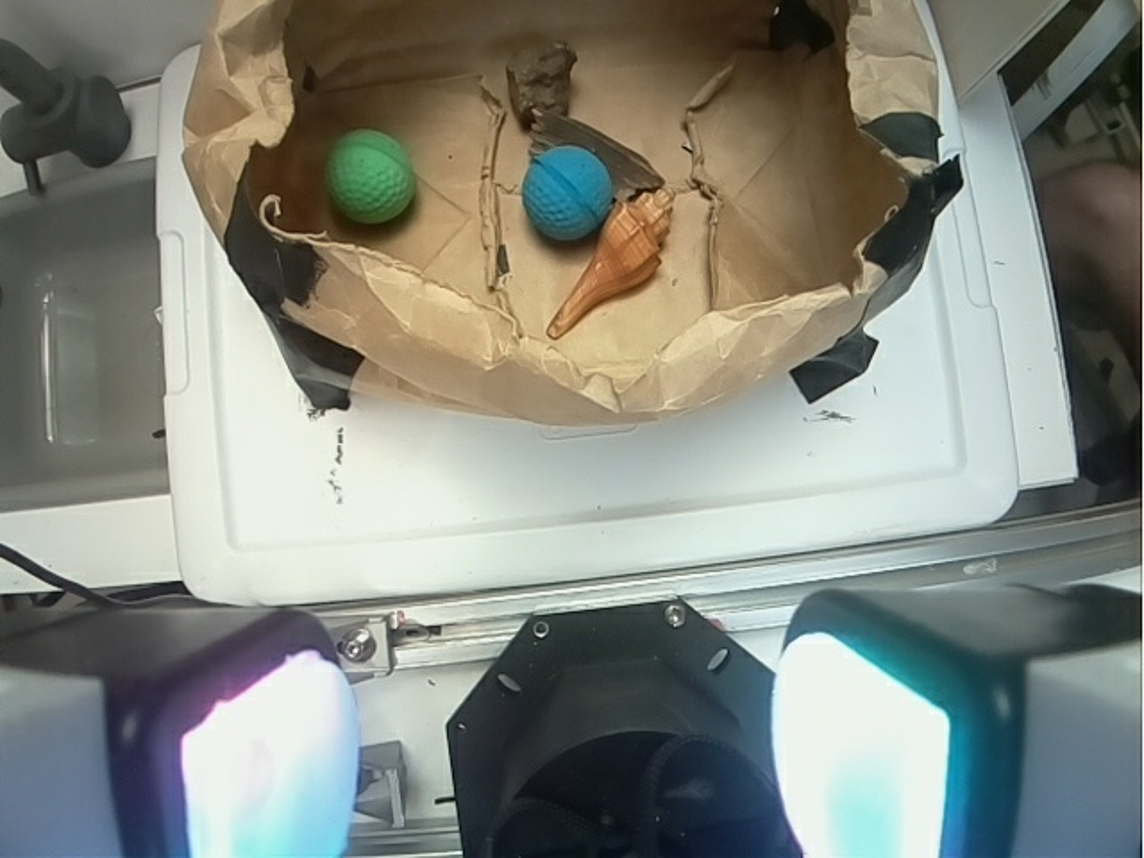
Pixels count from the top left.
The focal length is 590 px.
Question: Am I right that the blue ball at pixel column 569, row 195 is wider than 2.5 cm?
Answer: Yes.

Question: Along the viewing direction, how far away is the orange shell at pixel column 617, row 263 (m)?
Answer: 0.269 m.

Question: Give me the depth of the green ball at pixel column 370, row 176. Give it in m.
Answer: 0.253 m.

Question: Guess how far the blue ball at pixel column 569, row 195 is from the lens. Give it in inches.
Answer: 9.9 in.

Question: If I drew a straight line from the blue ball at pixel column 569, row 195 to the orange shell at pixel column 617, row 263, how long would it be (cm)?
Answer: 3.8 cm.

